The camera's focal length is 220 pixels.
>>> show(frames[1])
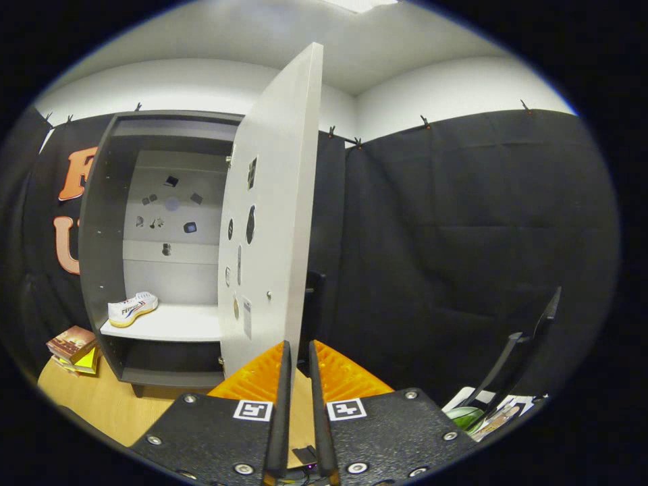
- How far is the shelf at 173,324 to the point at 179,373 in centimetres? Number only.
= 18.7
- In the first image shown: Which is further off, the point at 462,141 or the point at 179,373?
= point at 462,141
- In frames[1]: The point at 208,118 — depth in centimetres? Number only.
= 42.6
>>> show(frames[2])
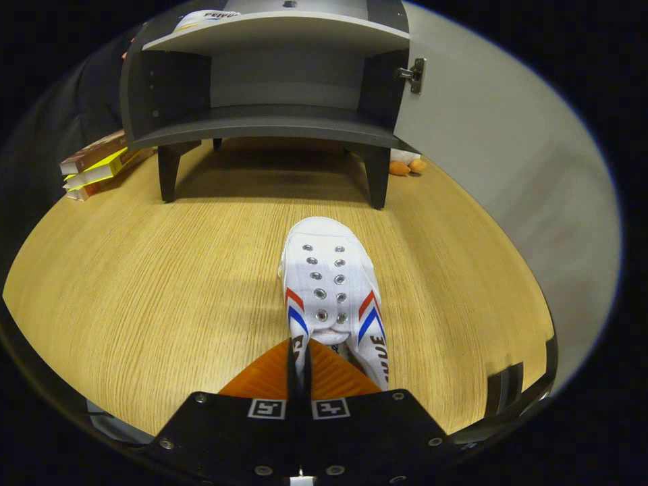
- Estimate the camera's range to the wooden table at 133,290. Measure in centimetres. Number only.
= 15.9
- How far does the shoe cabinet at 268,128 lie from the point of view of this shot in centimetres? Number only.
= 20.8
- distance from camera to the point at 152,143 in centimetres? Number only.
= 17.8
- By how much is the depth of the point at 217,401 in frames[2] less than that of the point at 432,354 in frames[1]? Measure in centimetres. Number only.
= 69.2
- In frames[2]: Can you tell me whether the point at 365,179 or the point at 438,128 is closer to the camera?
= point at 438,128
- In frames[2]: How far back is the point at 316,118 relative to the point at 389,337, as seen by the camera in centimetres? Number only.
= 8.1
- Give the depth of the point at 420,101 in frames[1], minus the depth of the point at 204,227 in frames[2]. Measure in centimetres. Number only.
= 91.4
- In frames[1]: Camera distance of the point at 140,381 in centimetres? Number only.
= 30.0
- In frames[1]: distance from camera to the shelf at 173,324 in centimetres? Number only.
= 43.4
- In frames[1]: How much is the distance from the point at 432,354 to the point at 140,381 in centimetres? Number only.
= 105.0
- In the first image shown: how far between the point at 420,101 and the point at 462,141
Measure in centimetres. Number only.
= 78.5
